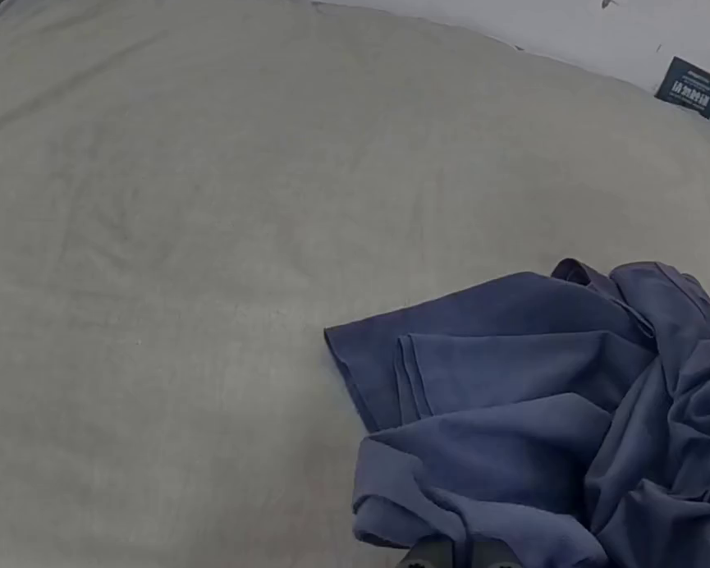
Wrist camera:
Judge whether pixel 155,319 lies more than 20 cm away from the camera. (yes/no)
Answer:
yes
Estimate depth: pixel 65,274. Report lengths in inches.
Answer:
around 12.1 in
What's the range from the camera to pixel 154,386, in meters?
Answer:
around 0.254 m
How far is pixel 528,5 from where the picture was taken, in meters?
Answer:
around 0.805 m
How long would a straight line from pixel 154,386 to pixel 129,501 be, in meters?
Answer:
around 0.069 m
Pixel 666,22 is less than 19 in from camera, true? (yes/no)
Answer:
no
